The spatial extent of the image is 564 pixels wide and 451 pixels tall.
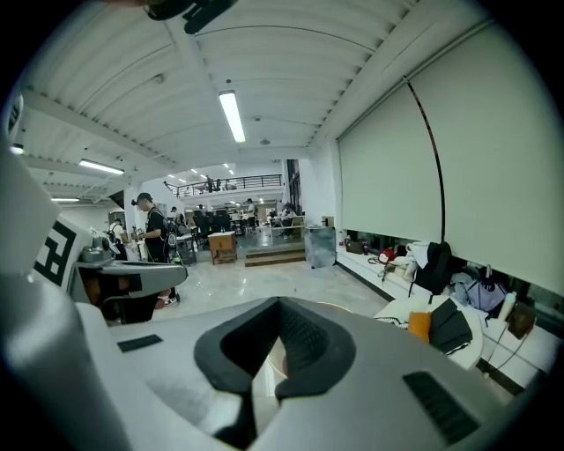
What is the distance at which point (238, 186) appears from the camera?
475.8 cm

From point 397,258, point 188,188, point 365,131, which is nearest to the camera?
point 397,258

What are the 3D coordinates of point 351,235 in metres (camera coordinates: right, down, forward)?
(1.388, 0.109, 2.504)

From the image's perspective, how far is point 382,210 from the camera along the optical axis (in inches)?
60.87

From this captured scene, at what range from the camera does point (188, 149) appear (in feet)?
7.872

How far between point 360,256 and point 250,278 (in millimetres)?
1896

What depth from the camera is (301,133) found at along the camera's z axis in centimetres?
252.8

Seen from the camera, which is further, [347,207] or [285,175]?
[285,175]

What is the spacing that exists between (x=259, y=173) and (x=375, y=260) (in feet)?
15.418

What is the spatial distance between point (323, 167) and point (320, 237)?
5.071ft

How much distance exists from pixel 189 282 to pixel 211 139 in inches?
115.03

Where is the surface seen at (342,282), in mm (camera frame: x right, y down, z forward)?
(933, 810, 1888)

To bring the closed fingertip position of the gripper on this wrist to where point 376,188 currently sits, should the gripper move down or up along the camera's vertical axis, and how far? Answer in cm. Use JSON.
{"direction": "up", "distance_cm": 63.0}

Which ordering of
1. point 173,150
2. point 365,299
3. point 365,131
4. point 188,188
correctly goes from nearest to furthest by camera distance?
point 365,299
point 365,131
point 173,150
point 188,188

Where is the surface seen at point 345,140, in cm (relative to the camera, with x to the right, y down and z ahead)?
(115.7, -166.1, 204.9)

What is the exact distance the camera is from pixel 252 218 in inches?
188.04

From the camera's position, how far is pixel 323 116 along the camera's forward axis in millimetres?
1952

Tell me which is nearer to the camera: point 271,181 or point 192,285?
point 192,285

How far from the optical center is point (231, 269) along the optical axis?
2.769 metres

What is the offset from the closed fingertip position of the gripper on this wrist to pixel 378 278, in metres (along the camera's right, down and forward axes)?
(1.231, 0.566, 1.317)

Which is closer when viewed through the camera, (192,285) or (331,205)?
(192,285)

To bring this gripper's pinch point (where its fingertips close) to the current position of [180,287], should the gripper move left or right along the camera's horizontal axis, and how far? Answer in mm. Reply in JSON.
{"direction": "left", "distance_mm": 1810}

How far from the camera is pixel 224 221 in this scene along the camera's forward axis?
369.1 centimetres

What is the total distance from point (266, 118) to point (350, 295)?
10.158 ft

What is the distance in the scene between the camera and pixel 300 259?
2.979 metres

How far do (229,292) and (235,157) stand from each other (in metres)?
3.099

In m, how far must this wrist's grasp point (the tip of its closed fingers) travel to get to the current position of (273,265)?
2.837
